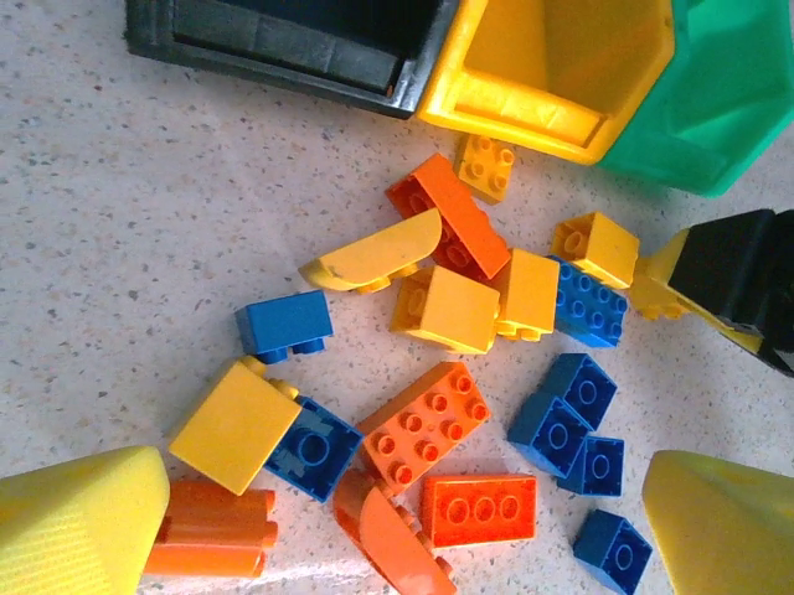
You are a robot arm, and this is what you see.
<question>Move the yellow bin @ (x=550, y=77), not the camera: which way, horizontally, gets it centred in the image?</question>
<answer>left</answer>
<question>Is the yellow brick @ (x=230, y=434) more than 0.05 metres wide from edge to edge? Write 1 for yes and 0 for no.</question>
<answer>0</answer>
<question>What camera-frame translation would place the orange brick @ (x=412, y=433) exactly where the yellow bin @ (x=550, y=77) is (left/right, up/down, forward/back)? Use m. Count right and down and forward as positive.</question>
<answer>[+0.090, -0.200, +0.087]</answer>
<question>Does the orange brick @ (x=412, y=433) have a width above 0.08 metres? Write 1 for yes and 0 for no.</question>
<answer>0</answer>
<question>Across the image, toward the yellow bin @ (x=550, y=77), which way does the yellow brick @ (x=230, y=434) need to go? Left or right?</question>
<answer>right</answer>
